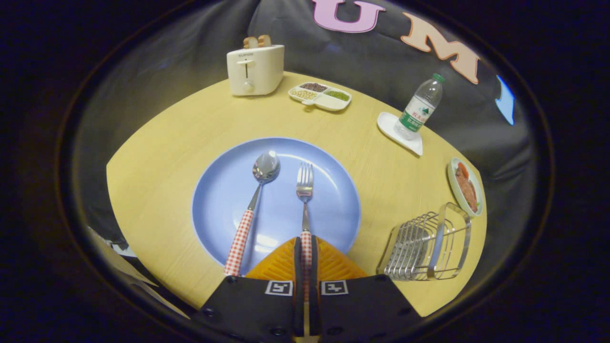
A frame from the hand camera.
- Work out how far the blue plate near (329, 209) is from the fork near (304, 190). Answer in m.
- 0.04 metres.
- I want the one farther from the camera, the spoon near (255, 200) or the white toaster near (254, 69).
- The white toaster.
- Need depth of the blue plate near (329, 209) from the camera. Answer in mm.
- 201 millimetres.
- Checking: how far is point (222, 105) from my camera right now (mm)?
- 333 millimetres.
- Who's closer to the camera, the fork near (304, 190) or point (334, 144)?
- The fork near (304, 190).
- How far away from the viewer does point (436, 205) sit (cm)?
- 24 centimetres.
